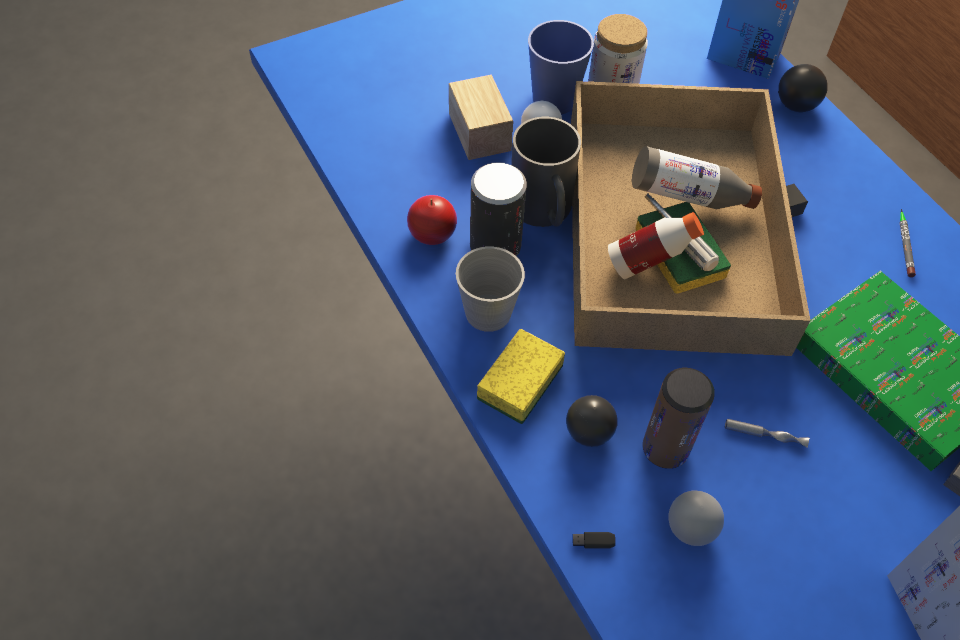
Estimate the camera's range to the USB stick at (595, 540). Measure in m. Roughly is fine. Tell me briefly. I'd say 1.0 meters.
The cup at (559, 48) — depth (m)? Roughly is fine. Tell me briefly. Approximately 1.4 meters.
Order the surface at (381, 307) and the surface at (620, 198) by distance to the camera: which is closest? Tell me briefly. That's the surface at (620, 198).
